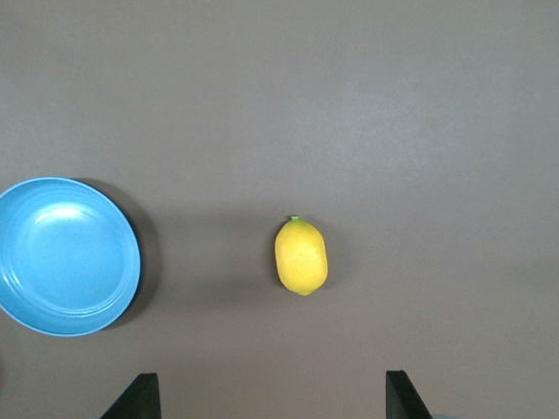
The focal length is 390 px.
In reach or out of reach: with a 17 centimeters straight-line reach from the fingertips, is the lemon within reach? no
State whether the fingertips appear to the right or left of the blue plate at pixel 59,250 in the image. right
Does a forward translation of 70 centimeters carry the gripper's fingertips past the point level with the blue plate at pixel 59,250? yes
